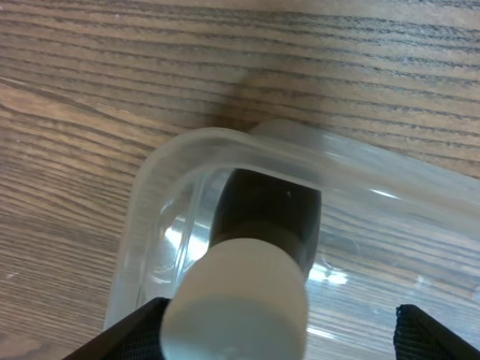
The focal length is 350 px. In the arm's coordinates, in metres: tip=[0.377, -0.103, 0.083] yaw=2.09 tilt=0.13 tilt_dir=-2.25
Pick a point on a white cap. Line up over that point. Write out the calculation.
White cap: at (233, 331)
Where the gripper would land: (291, 203)
Gap right in the image ≈ -0.008 m
Gap up in the image ≈ 0.016 m, ignoring height (the point only appears below the landing spot because of the viewpoint)
Image right, in the arm's axes = (cos(yaw), sin(yaw)) = (cos(2.09), sin(2.09)) = (-0.496, 0.868)
Image up, in the arm's axes = (-sin(yaw), cos(yaw)) = (-0.868, -0.496)
Move = gap right × image right + gap up × image up = -0.008 × (-0.496, 0.868) + 0.016 × (-0.868, -0.496) = (-0.010, -0.015) m
Goal = tip + move = (0.377, -0.103) + (-0.010, -0.015) = (0.367, -0.118) m
Length of the move = √((-0.010)² + (-0.015)²) = 0.018 m
Already lined up (within 0.02 m)? 0.018 < 0.02, so yes
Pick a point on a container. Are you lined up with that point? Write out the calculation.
Container: at (438, 242)
Where the gripper would land: (291, 203)
Gap right in the image ≈ 0.077 m
Gap up in the image ≈ -0.020 m
Image right, in the arm's axes = (cos(yaw), sin(yaw)) = (cos(2.09), sin(2.09)) = (-0.496, 0.868)
Image up, in the arm's axes = (-sin(yaw), cos(yaw)) = (-0.868, -0.496)
Move = gap right × image right + gap up × image up = 0.077 × (-0.496, 0.868) + (-0.020) × (-0.868, -0.496) = (-0.021, 0.077) m
Goal = tip + move = (0.377, -0.103) + (-0.021, 0.077) = (0.356, -0.026) m
Length of the move = √((-0.021)² + 0.077²) = 0.080 m
Lined up (within 0.02 m)? 0.080 ≥ 0.02, so no
